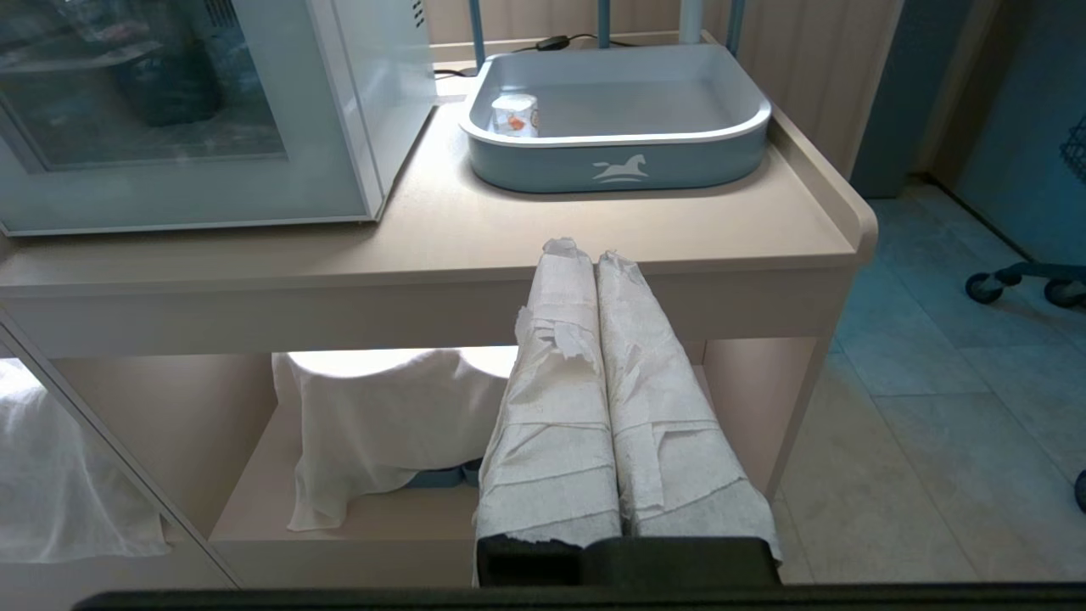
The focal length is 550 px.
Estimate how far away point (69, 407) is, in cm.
64.4
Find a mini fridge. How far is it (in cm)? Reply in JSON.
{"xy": [191, 115], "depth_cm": 48.1}
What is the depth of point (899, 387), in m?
1.494
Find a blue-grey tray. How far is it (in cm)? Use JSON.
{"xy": [620, 161], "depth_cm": 56.3}
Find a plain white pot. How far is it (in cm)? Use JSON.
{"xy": [515, 114], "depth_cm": 61.2}
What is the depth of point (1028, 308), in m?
1.683
